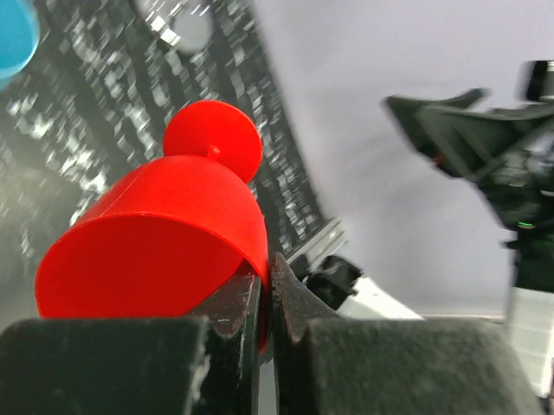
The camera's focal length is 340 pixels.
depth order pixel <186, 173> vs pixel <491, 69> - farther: Pixel <491, 69>
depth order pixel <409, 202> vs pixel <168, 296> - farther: Pixel <409, 202>
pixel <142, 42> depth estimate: 50 cm
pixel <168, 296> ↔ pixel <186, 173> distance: 6 cm
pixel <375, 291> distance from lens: 57 cm
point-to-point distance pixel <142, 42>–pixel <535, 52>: 64 cm
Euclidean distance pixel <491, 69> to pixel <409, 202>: 30 cm
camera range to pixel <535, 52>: 56 cm
